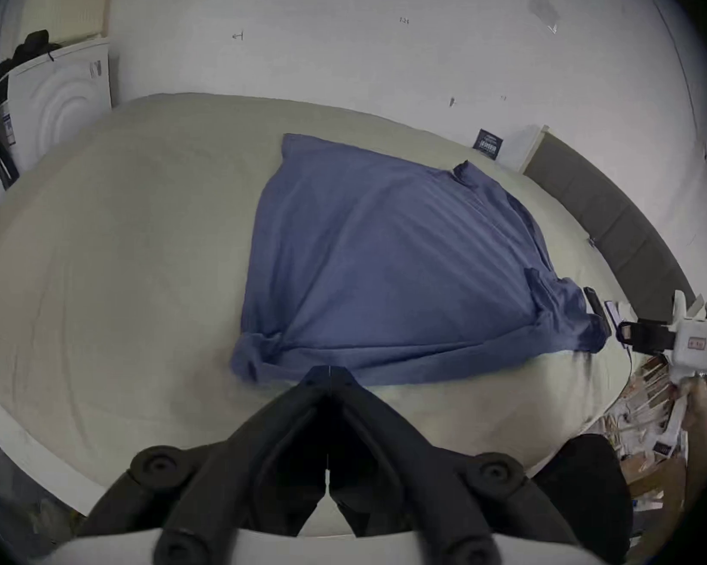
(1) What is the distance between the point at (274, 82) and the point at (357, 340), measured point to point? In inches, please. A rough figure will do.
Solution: They're about 42 in apart.
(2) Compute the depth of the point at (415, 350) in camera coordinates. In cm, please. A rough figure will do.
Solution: Maybe 23 cm.
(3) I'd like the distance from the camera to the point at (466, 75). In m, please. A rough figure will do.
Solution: 0.78 m, roughly.
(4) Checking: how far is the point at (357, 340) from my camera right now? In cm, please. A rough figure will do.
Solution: The camera is 22 cm from the point at (357, 340).
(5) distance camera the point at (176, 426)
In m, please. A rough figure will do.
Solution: I'd estimate 0.13 m.
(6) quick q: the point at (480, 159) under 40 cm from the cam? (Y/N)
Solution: N
